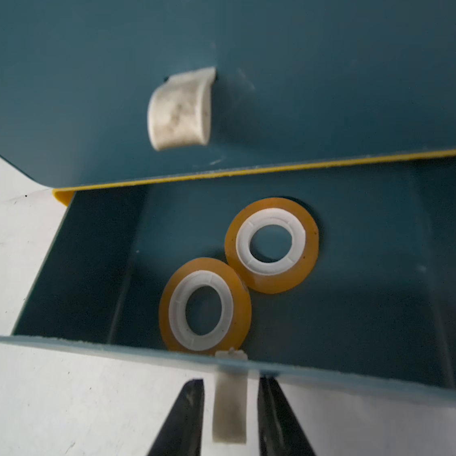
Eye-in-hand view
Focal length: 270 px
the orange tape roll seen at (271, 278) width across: 5.2 centimeters.
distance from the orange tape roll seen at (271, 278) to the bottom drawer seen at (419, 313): 7.3 centimeters.
